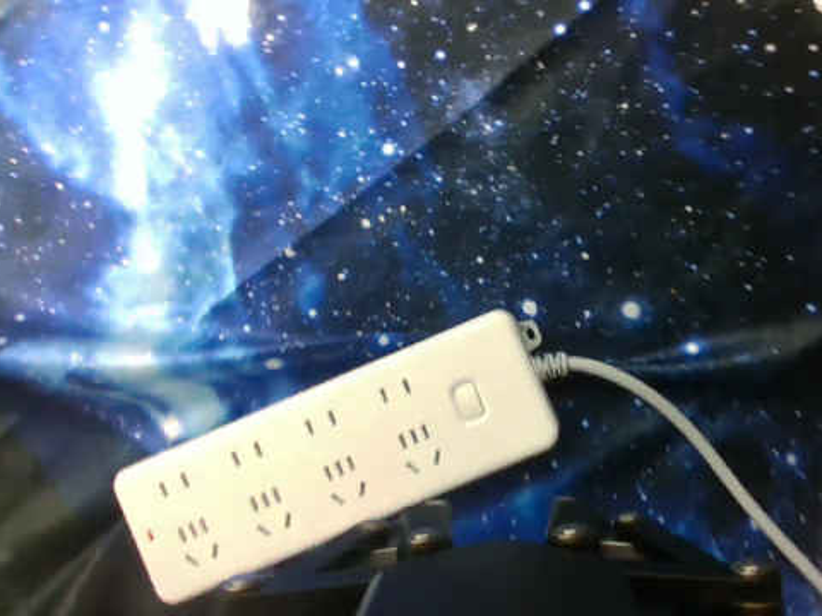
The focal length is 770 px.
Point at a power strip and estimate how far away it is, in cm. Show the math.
Pixel: (435, 416)
Endpoints: (136, 541), (532, 375)
Size in the image = √((532 - 136)² + (541 - 375)²) = 429 px
Real size ≈ 22.0 cm
Depth = focal length × real size / size in the image = 770 × 22.0 / 429 = 39.5 cm
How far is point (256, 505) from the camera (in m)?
0.397
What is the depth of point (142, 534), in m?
0.398
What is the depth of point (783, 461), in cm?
40.1
